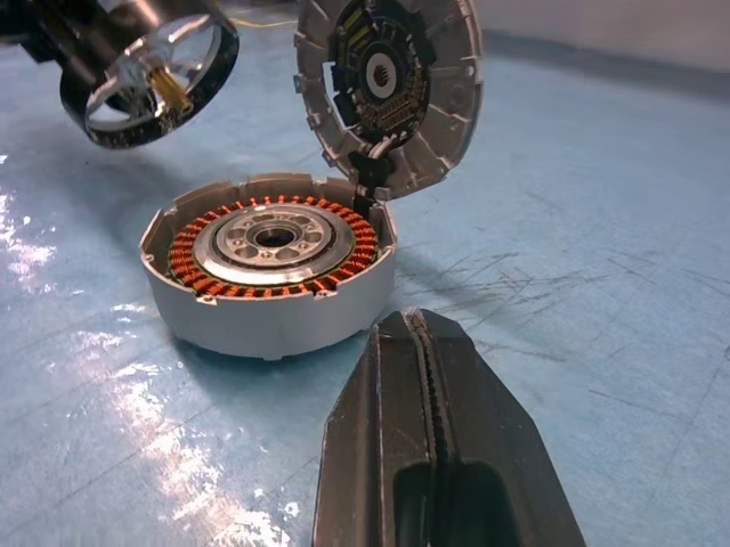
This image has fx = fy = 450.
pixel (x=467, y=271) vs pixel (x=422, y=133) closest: pixel (x=422, y=133)
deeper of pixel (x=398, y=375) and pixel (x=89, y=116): pixel (x=89, y=116)
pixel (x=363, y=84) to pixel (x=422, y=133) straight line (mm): 37
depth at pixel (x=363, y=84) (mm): 181
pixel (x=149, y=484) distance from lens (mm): 126
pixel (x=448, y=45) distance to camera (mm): 143
